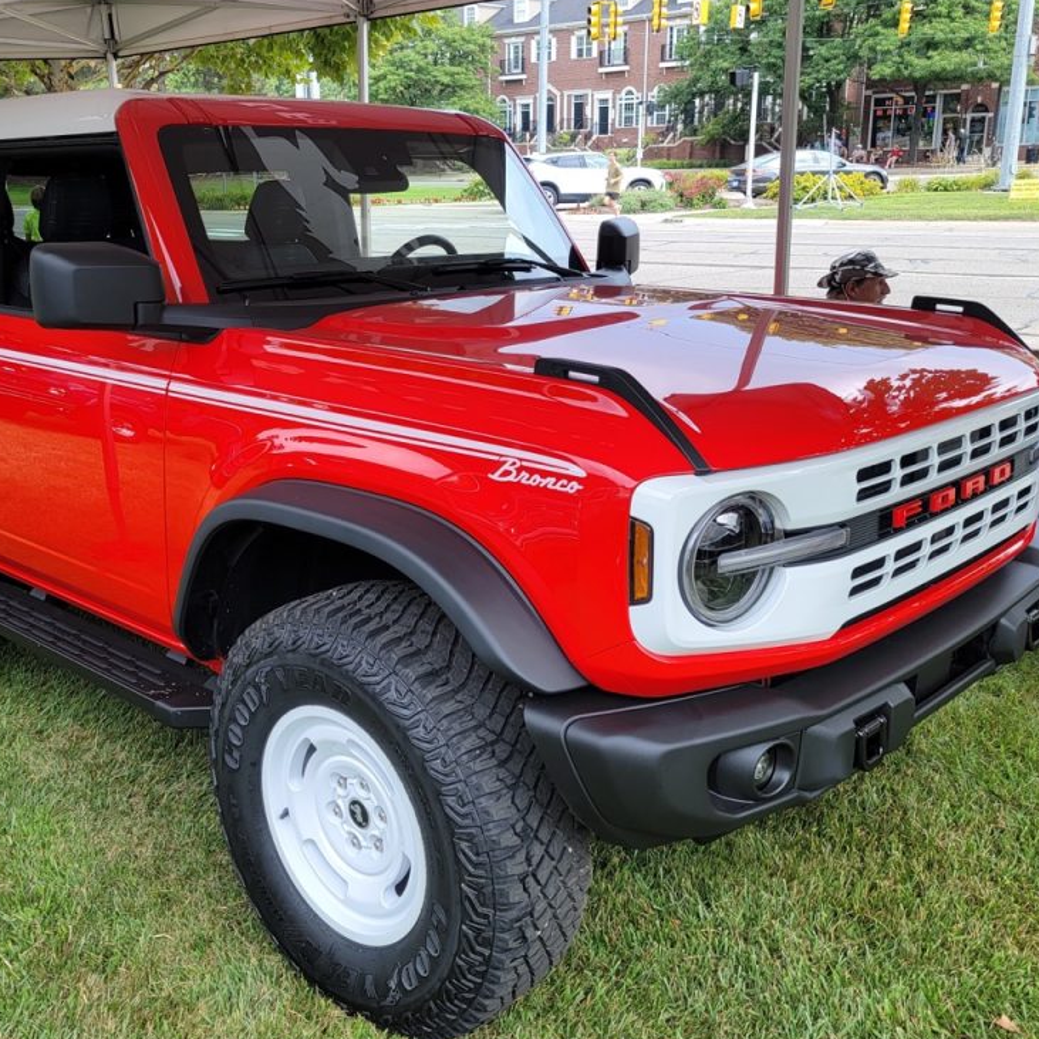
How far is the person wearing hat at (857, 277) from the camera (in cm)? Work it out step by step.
Edge pixels: (822, 275), (897, 275)
Real span ≈ 34.2 cm
Span in pixels = 897 − 822 = 75 px
Focal length ≈ 1130 px
Distance = focal length × real span / span in pixels = 1130 × 34.2 / 75 = 515.3 cm
